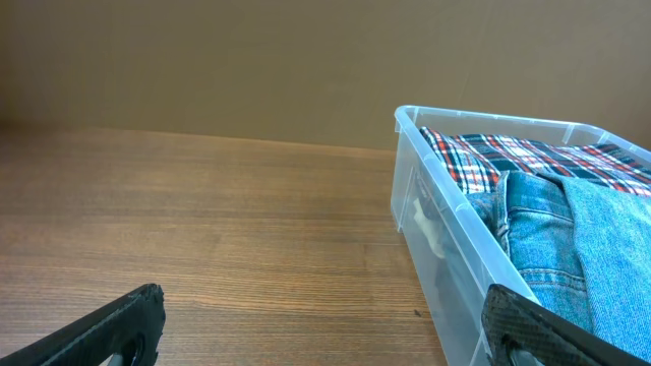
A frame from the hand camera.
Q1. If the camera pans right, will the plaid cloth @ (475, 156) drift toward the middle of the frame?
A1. Yes

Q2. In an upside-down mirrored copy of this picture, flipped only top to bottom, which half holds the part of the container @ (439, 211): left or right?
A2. Right

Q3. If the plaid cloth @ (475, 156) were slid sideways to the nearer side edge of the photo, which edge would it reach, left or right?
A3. Right

